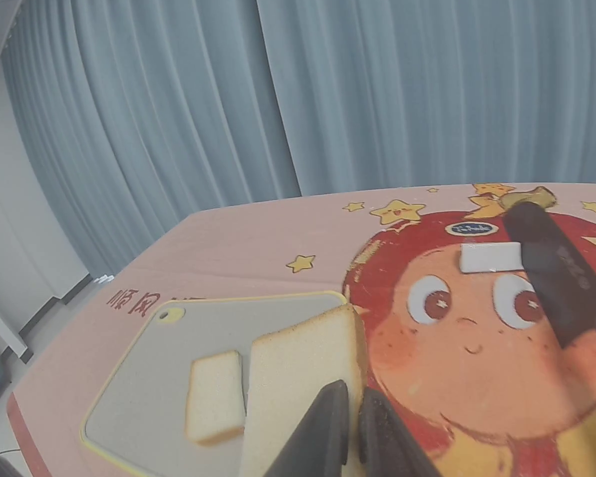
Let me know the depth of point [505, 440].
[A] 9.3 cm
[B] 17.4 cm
[A] 9.3 cm
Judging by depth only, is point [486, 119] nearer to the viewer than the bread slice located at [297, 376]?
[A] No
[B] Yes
[A] No
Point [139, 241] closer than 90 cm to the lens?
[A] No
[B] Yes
[A] No
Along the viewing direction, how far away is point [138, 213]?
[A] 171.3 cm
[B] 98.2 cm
[A] 171.3 cm
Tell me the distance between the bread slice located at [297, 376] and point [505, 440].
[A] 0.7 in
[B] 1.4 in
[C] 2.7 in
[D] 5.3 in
[D] 5.3 in
